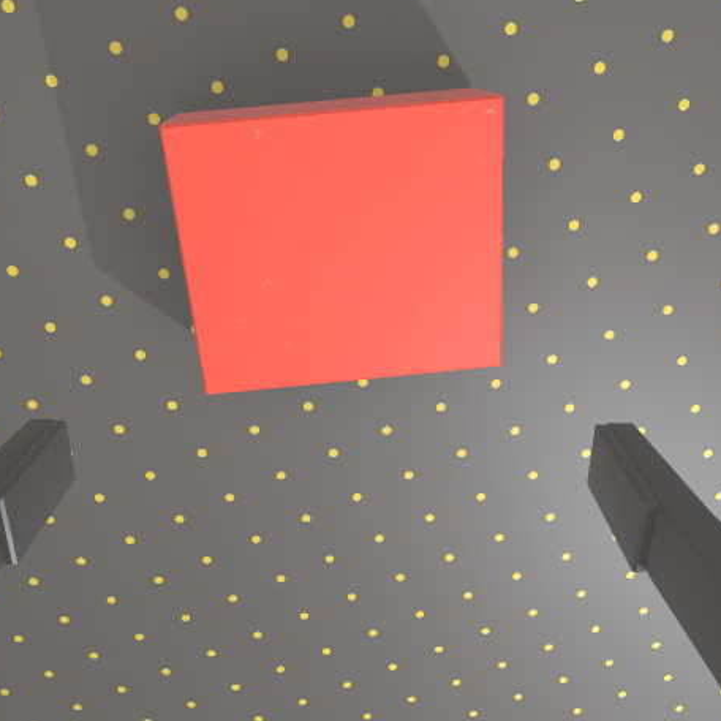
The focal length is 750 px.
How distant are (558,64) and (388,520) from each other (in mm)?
184

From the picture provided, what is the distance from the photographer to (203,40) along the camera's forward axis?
0.235 metres

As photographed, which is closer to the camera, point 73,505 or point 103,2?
point 103,2

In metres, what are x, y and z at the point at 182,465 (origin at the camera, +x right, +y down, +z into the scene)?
(-0.070, 0.042, 0.293)

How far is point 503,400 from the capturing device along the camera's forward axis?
29.3cm

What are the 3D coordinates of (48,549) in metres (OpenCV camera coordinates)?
(-0.129, 0.078, 0.303)

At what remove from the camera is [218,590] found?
1.044 feet

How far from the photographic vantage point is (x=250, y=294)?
227 millimetres

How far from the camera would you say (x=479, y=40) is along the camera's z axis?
0.794ft

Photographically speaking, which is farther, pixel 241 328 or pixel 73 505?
pixel 73 505

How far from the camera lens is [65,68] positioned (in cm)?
23.5

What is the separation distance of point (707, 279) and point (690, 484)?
0.297 feet

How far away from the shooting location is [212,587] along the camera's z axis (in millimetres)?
317

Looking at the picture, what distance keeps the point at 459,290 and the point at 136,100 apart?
12.0 cm

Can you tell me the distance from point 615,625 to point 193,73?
0.293 metres

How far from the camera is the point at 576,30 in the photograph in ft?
0.798
